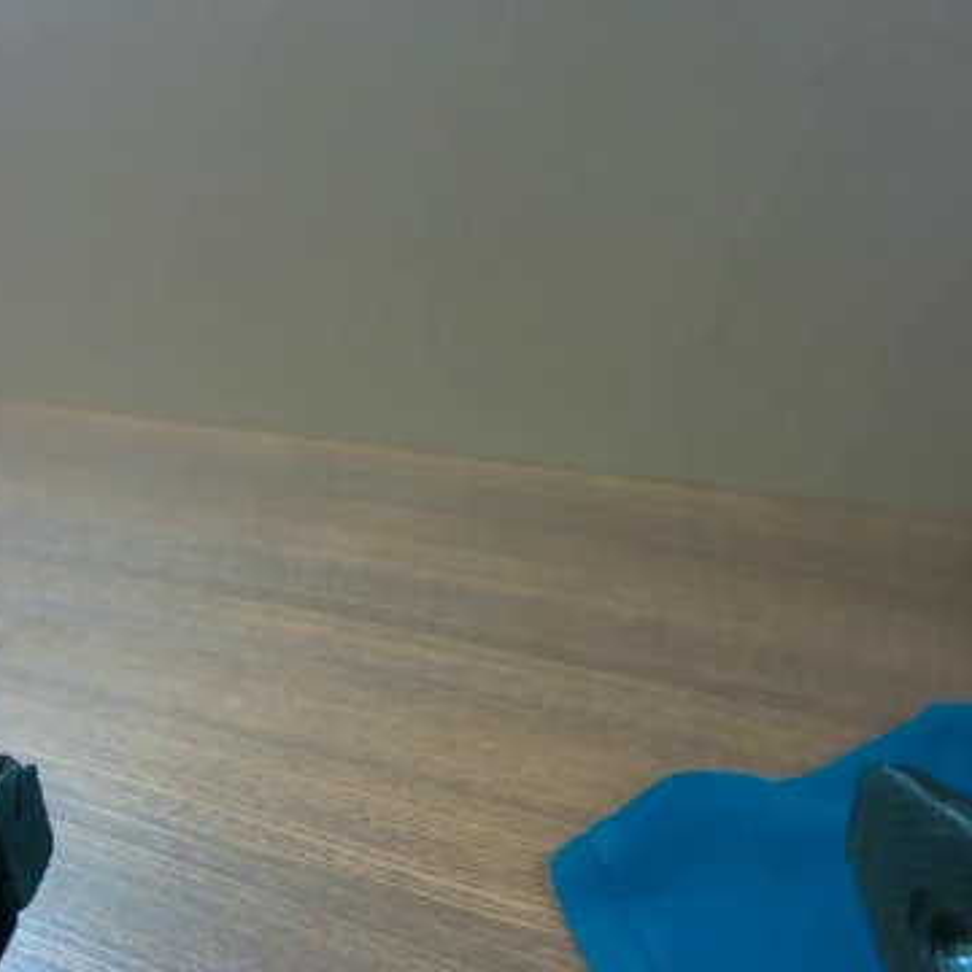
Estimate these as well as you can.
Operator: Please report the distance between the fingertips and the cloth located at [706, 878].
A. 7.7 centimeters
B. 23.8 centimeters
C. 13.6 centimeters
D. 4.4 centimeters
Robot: B
